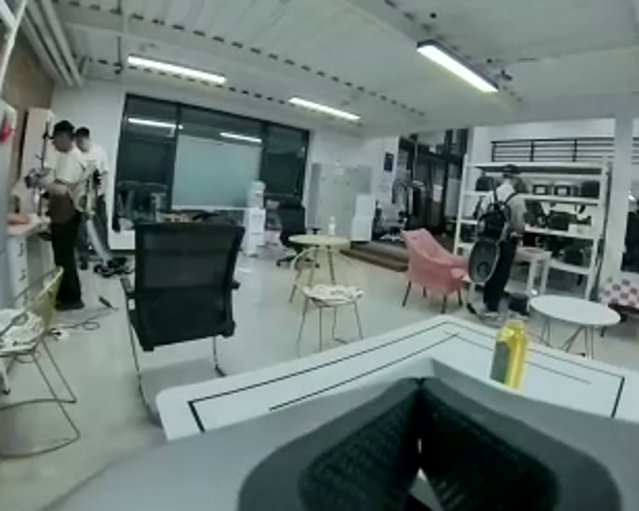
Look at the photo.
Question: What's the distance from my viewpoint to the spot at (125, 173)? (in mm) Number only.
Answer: 4920

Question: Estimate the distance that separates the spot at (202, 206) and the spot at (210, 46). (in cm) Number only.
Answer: 248.7

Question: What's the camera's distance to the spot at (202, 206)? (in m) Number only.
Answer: 5.171

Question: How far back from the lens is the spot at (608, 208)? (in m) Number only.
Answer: 2.630

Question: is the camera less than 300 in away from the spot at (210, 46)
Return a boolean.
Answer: True

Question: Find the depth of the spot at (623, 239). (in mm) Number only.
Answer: 2541

